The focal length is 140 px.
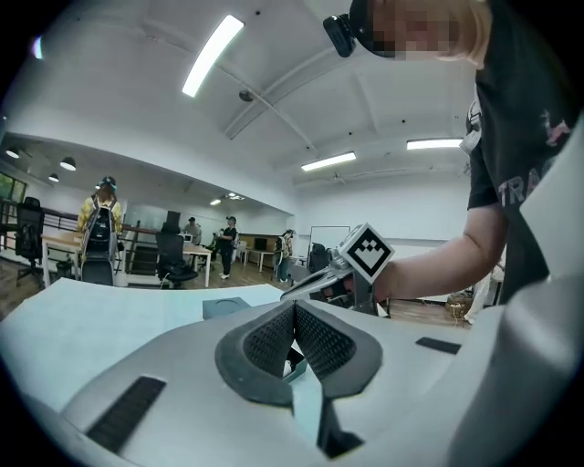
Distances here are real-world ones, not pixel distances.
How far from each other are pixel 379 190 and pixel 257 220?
178.42 inches

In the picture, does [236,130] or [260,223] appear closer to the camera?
[236,130]

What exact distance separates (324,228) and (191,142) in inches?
152.92

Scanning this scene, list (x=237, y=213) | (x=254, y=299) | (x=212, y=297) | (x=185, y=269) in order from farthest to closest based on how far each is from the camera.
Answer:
(x=237, y=213) > (x=185, y=269) > (x=254, y=299) > (x=212, y=297)

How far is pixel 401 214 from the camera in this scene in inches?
113.20

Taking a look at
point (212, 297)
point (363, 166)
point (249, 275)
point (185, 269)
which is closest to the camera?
point (212, 297)

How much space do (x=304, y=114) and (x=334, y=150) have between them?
1040 mm

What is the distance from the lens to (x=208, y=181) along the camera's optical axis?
100.43 inches

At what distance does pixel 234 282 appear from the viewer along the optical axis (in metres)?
3.062

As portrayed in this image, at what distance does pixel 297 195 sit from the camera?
4.692 m

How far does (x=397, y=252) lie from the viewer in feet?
9.426

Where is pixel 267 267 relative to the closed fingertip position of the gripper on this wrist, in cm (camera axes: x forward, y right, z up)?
(525.8, -100.4, -132.3)

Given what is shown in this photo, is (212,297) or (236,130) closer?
(212,297)

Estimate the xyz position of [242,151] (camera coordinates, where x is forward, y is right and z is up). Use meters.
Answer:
(3.090, -1.279, 2.071)

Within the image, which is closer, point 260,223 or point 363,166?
point 363,166

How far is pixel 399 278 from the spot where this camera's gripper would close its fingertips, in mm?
180

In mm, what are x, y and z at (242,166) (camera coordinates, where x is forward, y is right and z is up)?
(3129, -1256, 1669)

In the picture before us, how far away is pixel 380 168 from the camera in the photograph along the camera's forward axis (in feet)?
9.600

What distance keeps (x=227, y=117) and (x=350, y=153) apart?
8.758ft

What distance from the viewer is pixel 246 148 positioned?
10.423ft

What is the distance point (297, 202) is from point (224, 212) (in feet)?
10.479

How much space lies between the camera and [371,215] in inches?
130.19

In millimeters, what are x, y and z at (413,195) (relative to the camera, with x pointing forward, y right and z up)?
(2718, 3002, 938)

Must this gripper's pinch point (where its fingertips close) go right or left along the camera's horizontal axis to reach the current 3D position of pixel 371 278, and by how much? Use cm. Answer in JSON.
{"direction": "right", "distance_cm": 9.8}

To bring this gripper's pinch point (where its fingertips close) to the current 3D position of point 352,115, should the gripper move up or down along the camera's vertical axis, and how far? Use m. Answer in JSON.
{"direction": "up", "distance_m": 2.256}

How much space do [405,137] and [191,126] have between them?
4.312m

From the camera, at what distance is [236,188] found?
3.063 metres
